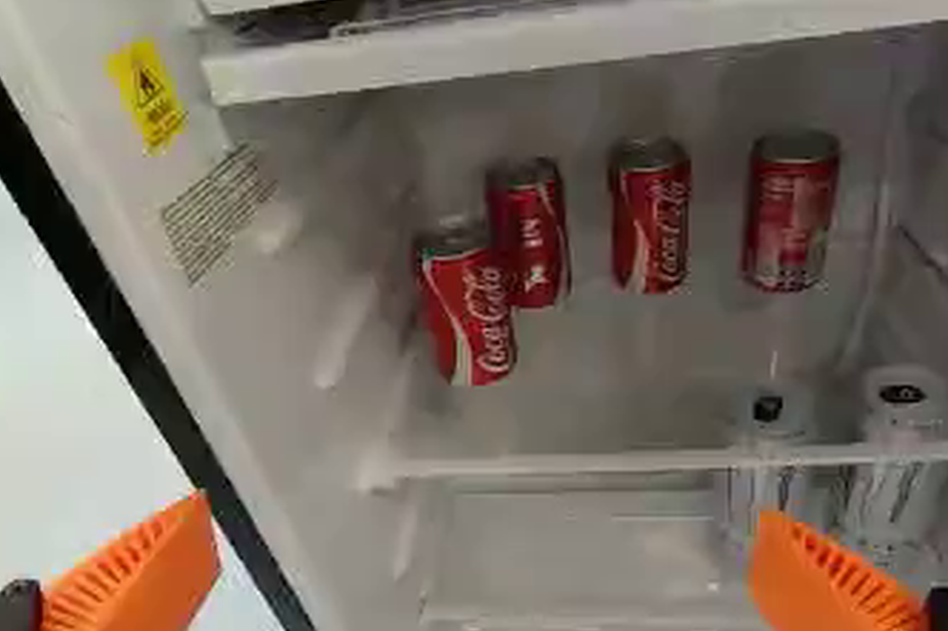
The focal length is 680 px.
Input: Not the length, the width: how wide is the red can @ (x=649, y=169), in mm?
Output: 52 mm
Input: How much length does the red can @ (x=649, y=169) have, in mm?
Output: 111 mm
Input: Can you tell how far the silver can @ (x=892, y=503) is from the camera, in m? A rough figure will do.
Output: 0.44 m
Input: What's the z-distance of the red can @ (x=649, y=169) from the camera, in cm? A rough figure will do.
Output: 46 cm
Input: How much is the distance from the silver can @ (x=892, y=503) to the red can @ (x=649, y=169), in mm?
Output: 272 mm
